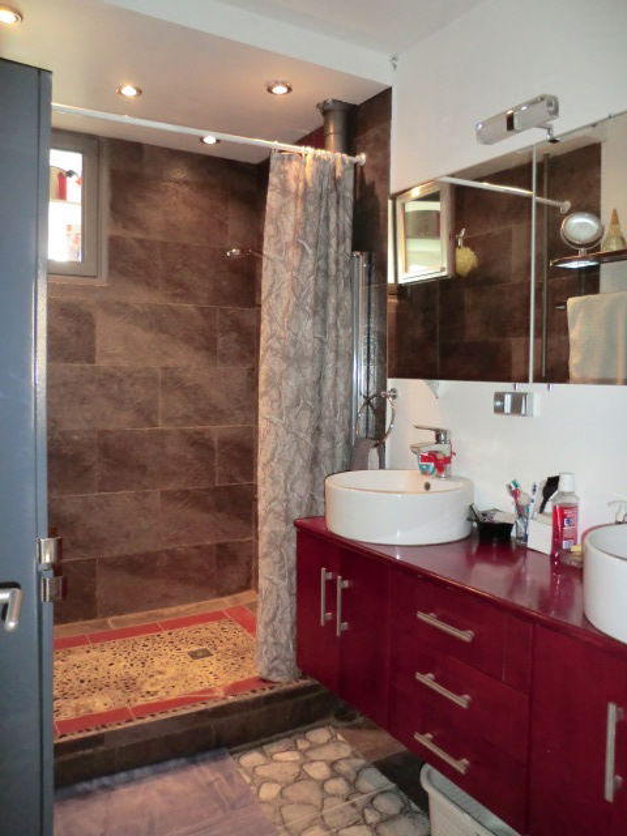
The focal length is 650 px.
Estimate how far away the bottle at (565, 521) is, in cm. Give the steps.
Opposite edges: (565, 473), (565, 554)
Real size ≈ 20.1 cm
Size in pixels = 554 - 473 = 81 px
Distance = focal length × real size / size in pixels = 650 × 20.1 / 81 = 161.3 cm
